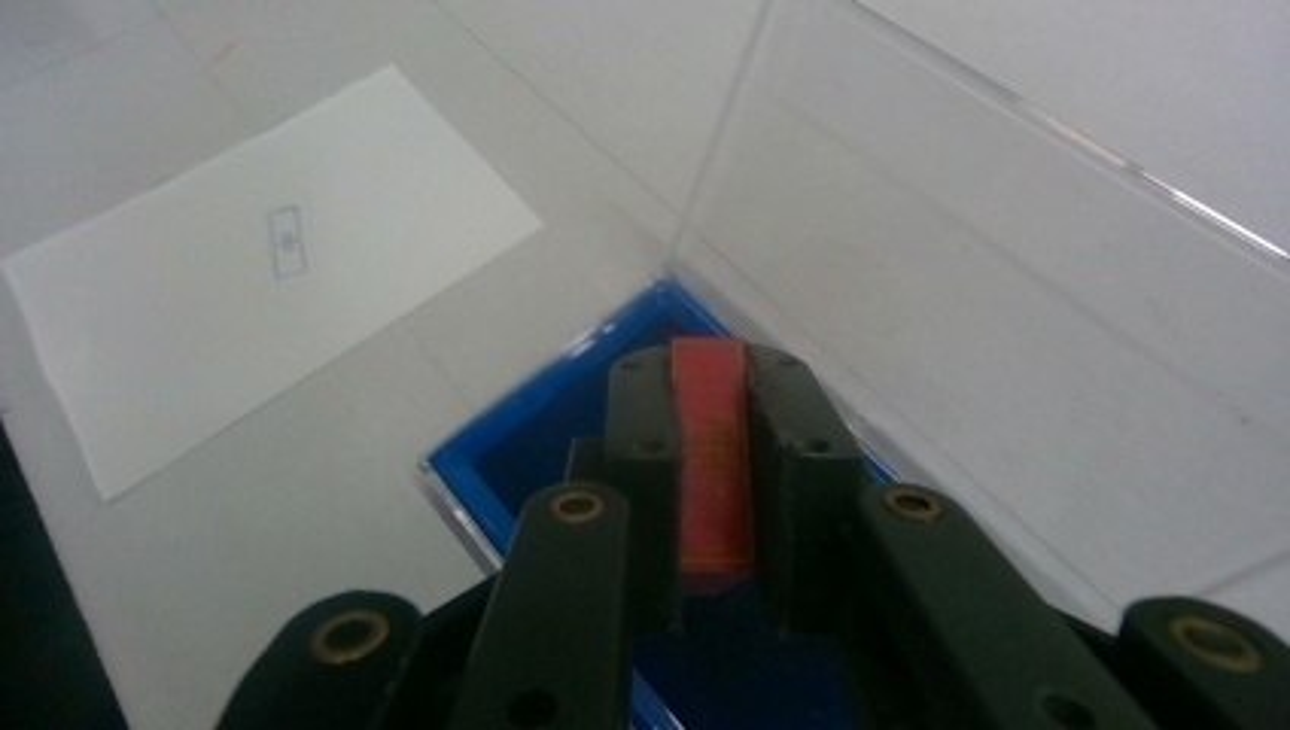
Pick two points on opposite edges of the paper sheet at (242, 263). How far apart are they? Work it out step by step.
True size ≈ 14.7 cm
Opposite edges: (53, 383), (452, 132)
Size in pixels = √((452 - 53)² + (383 - 132)²) = 471 px
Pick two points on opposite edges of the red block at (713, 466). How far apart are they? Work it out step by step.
True size ≈ 4.0 cm
Opposite edges: (707, 337), (719, 592)
Size in pixels = √((719 - 707)² + (592 - 337)²) = 255 px
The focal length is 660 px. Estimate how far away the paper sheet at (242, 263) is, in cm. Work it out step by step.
Depth = focal length × true size / size in pixels = 660 × 14.7 / 471 = 20.6 cm
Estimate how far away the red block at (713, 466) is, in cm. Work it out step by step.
Depth = focal length × true size / size in pixels = 660 × 4.0 / 255 = 10.4 cm
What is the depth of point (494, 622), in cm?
5.5
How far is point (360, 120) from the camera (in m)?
0.24
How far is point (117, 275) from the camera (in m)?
0.21
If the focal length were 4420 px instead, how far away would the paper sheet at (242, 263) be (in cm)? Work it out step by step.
Depth = focal length × true size / size in pixels = 4420 × 14.7 / 471 = 137.9 cm
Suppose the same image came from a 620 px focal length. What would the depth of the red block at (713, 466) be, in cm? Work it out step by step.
Depth = focal length × true size / size in pixels = 620 × 4.0 / 255 = 9.7 cm
